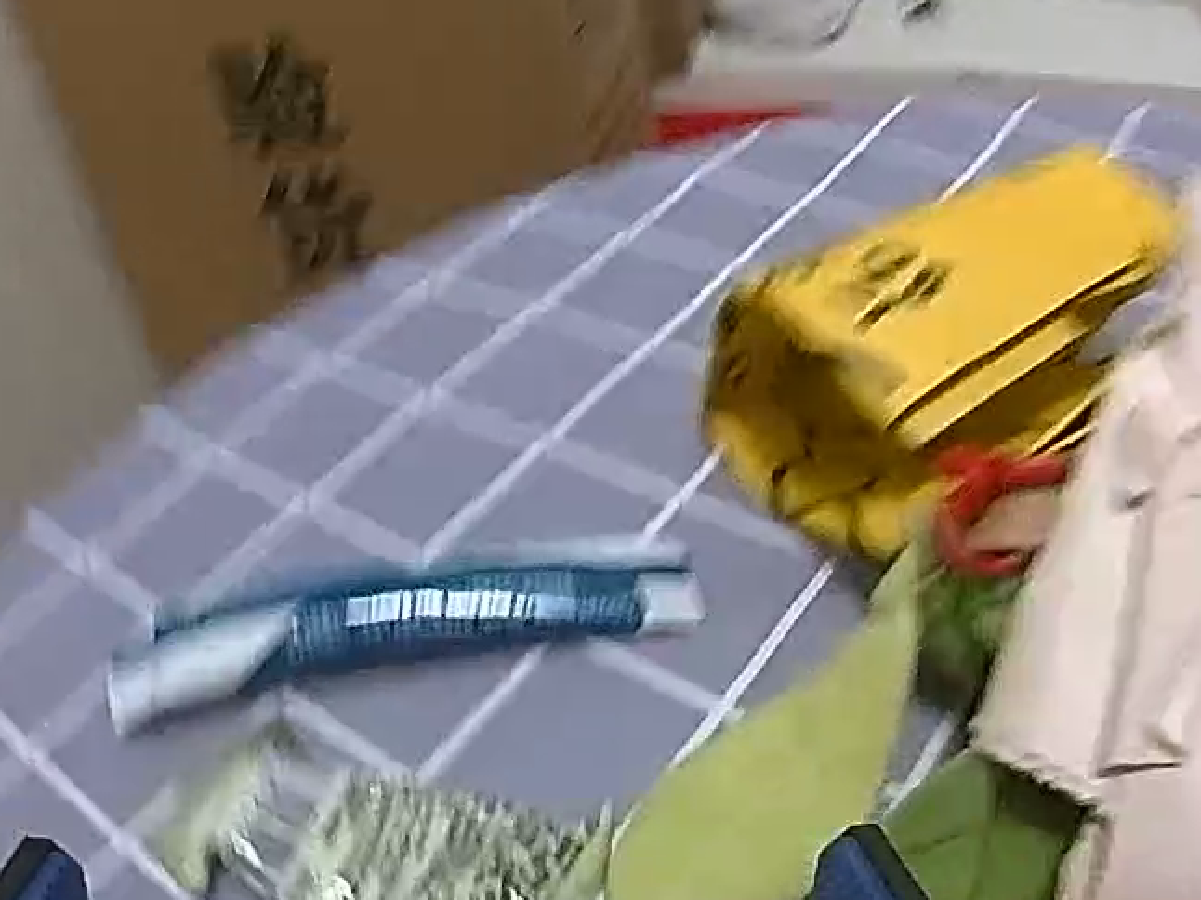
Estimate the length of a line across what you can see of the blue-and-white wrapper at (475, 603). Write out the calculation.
Real size ≈ 10.8 cm
Opposite edges: (108, 675), (687, 563)
Size in pixels = sqrt((687 - 108)^2 + (675 - 563)^2) = 590 px
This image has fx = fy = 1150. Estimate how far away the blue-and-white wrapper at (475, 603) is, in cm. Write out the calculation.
Distance = focal length * real size / size in pixels = 1150 * 10.8 / 590 = 21.1 cm
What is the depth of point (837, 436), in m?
0.207
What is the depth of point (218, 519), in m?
0.243
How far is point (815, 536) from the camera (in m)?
0.202
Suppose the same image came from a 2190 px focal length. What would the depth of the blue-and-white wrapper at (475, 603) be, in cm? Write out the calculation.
Distance = focal length * real size / size in pixels = 2190 * 10.8 / 590 = 40.1 cm
